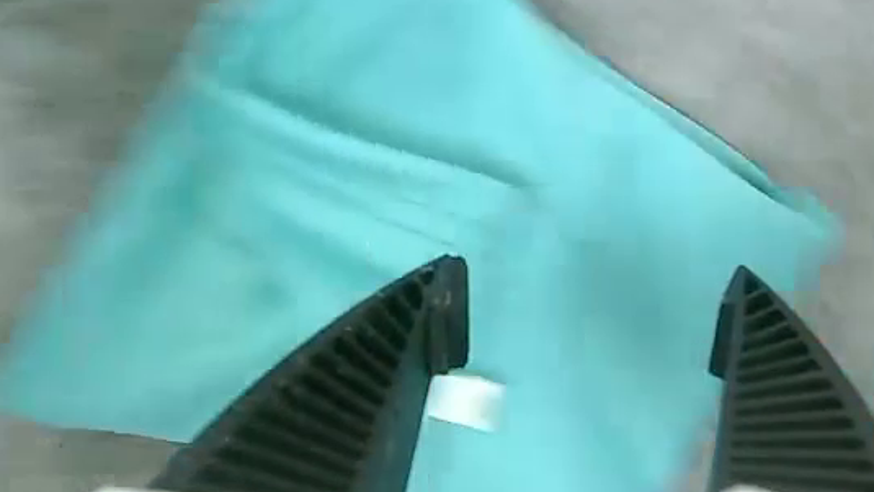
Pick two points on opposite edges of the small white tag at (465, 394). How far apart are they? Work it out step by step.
Actual size ≈ 1.4 cm
Endpoints: (458, 424), (470, 377)
Size in the image = √((470 - 458)² + (424 - 377)²) = 49 px
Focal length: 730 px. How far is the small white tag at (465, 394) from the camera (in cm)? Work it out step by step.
Distance = focal length × actual size / size in the image = 730 × 1.4 / 49 = 20.9 cm
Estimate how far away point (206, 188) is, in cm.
20.0
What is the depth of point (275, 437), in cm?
8.6
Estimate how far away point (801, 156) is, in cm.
22.1
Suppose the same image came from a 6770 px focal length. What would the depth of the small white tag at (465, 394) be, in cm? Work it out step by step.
Distance = focal length × actual size / size in the image = 6770 × 1.4 / 49 = 193.4 cm
